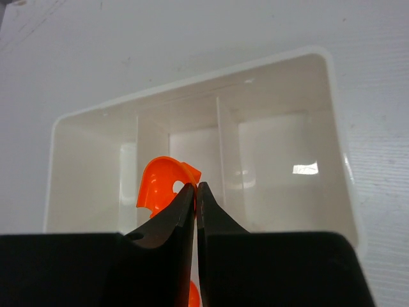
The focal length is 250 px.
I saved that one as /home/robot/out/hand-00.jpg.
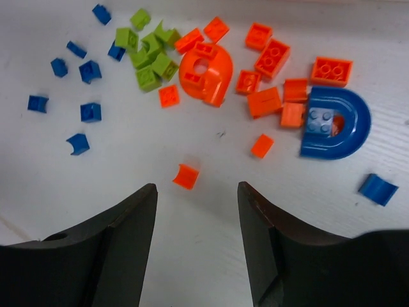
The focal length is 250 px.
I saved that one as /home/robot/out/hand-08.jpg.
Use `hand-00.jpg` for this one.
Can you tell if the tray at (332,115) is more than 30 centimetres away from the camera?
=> No.
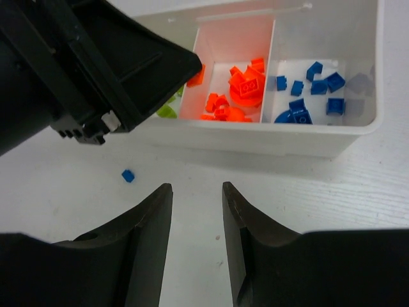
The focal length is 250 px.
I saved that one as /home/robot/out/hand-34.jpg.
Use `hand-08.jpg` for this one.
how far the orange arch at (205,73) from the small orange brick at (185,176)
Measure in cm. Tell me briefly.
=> Around 8.2 centimetres.
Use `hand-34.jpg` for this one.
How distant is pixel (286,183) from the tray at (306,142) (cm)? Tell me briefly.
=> Best guess: 6.9 centimetres.
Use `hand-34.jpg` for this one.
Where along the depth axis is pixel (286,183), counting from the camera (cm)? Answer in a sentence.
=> The camera is 27.3 centimetres from pixel (286,183).
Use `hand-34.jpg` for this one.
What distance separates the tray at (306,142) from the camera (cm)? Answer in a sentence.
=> The camera is 21.8 centimetres from the tray at (306,142).
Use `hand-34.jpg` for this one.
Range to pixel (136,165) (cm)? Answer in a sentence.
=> I'd say 34.6 centimetres.
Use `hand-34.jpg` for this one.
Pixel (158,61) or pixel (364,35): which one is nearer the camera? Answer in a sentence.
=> It's pixel (158,61).
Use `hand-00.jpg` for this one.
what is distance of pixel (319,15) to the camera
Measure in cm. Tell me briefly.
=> Roughly 27.0 centimetres.
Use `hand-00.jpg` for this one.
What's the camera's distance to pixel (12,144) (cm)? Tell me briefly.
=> About 44.2 centimetres from the camera.
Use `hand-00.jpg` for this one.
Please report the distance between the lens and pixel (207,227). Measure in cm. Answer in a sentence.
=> I'd say 8.2 centimetres.
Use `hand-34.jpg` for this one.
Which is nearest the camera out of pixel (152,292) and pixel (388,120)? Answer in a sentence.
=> It's pixel (152,292).
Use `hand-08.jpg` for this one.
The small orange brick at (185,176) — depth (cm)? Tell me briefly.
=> Looks like 20.6 centimetres.
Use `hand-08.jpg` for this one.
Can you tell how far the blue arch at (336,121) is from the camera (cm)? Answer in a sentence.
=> I'd estimate 16.9 centimetres.
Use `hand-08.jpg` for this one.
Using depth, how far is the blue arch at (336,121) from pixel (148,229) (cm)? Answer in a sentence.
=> They're about 13.8 centimetres apart.
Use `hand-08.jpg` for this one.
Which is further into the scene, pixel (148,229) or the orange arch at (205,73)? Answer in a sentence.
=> It's the orange arch at (205,73).
